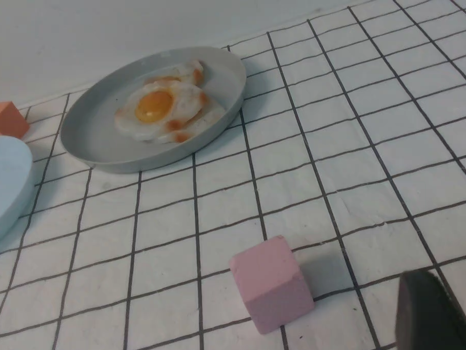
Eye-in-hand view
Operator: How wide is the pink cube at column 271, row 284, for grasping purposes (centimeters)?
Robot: 3.5
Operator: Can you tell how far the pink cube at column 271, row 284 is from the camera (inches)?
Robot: 9.7
